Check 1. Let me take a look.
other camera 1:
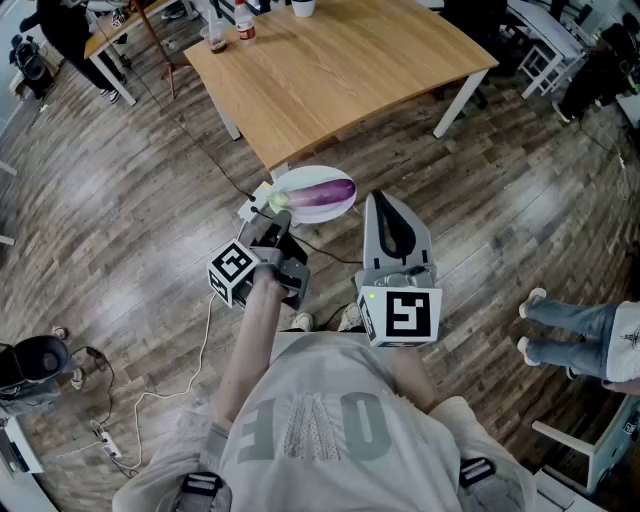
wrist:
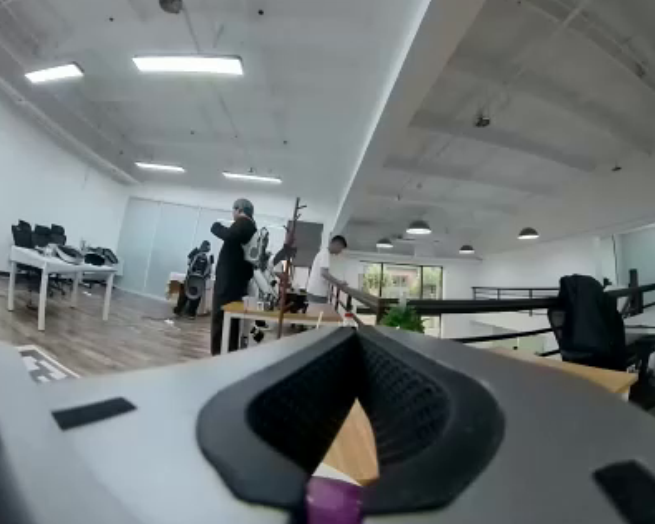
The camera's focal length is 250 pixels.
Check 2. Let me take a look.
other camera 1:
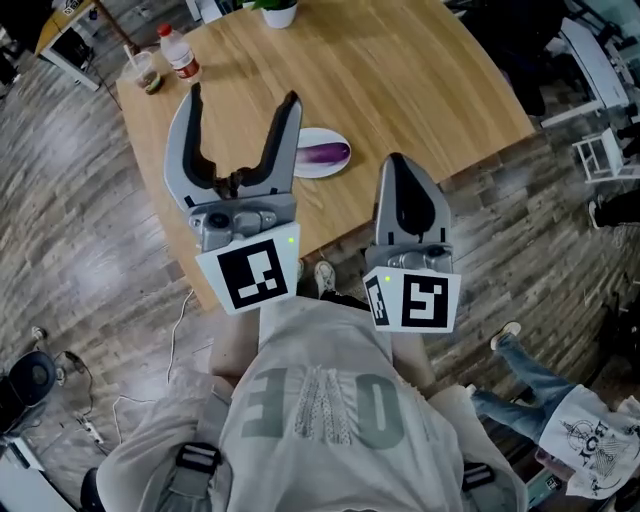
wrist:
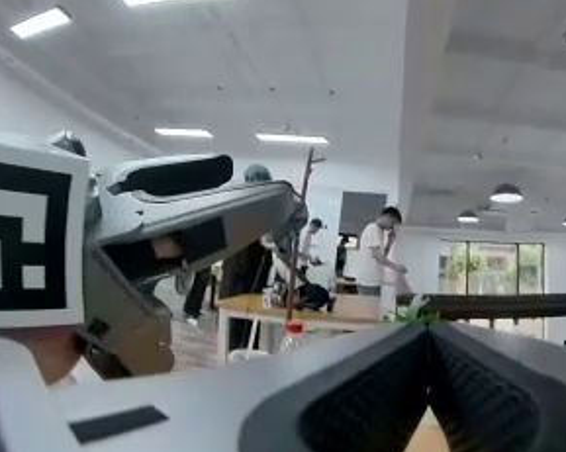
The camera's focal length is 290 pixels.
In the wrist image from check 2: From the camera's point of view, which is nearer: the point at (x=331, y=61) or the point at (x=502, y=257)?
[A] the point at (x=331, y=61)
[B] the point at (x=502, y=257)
A
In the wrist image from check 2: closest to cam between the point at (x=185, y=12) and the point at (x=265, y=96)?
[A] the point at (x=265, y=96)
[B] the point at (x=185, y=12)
B
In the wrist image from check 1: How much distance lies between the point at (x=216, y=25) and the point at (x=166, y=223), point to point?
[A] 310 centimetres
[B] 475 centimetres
B
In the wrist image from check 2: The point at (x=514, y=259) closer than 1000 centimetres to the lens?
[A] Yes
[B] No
A
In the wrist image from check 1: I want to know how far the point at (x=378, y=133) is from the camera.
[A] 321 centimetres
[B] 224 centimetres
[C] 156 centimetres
C
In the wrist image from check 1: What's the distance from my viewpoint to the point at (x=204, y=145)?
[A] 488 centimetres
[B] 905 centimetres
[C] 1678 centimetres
A
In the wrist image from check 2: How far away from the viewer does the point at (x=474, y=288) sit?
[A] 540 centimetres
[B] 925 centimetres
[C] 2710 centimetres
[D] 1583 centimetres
A
